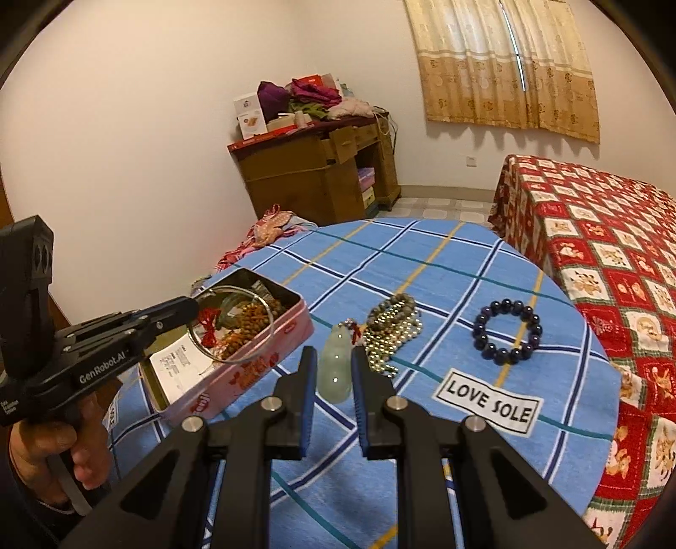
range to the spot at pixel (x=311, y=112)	1.27 m
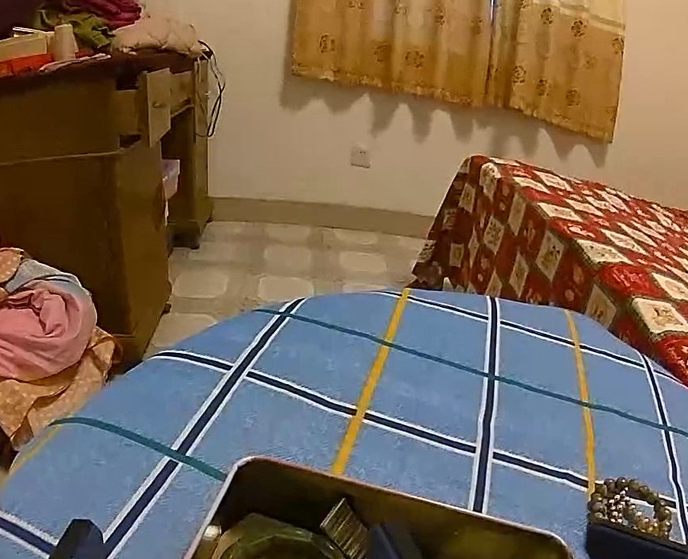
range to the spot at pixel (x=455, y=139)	2.17 m
